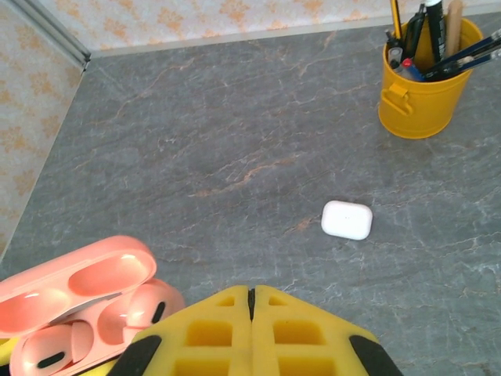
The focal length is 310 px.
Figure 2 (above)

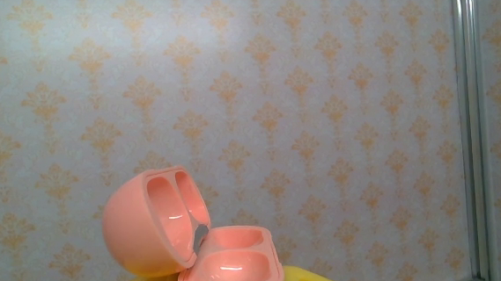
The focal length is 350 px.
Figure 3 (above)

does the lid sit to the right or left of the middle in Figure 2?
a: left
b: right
a: left
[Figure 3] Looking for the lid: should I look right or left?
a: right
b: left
b: left
